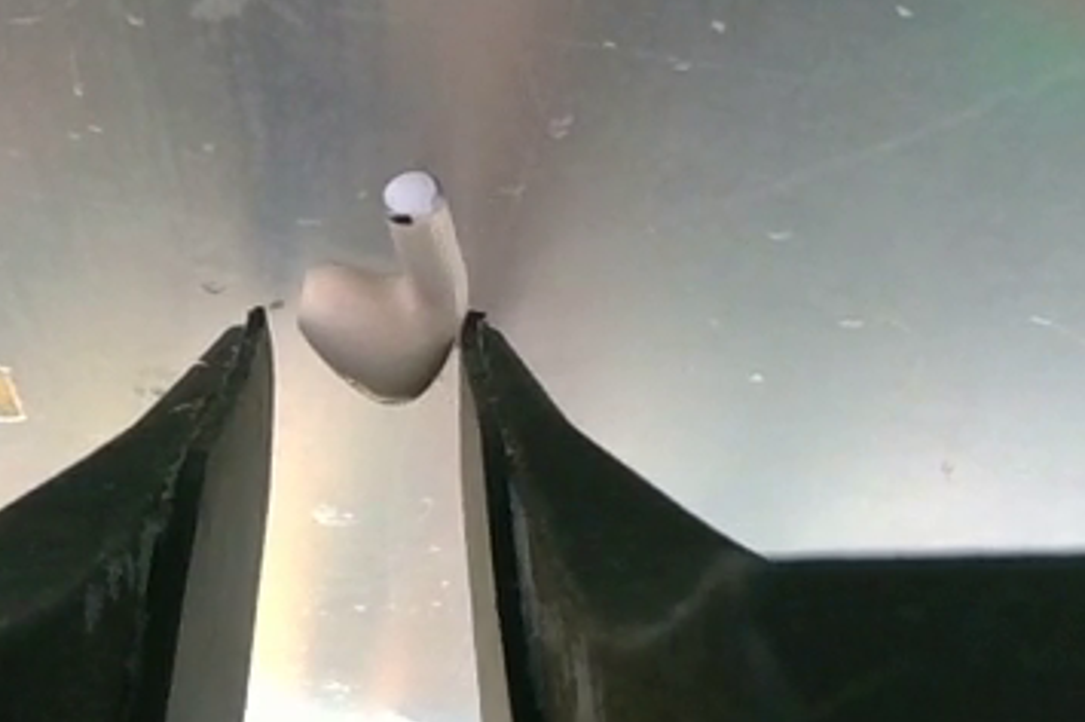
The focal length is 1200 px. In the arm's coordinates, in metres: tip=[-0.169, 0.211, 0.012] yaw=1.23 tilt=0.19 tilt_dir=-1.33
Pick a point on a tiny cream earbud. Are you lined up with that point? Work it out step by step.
Tiny cream earbud: pixel (383, 328)
Where the gripper would land: (365, 348)
Offset right in the image: about 0.004 m
Offset up in the image: about 0.011 m
Image right, in the arm's axes = (cos(yaw), sin(yaw)) = (cos(1.23), sin(1.23)) = (0.334, 0.942)
Image up, in the arm's axes = (-sin(yaw), cos(yaw)) = (-0.942, 0.334)
Move = offset right * image right + offset up * image up = 0.004 * (0.334, 0.942) + 0.011 * (-0.942, 0.334) = (-0.009, 0.007) m
Target = tip + move = (-0.169, 0.211) + (-0.009, 0.007) = (-0.178, 0.218) m
Distance to move = sqrt((-0.009)^2 + 0.007^2) = 0.011 m
Lined up (within 0.02 m)? 0.011 < 0.02, so yes
